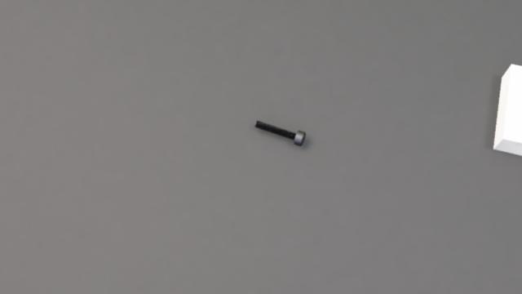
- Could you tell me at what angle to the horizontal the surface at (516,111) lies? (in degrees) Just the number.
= 0
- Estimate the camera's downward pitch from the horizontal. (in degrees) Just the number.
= 65
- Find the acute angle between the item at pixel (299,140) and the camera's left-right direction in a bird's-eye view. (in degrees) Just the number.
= 22
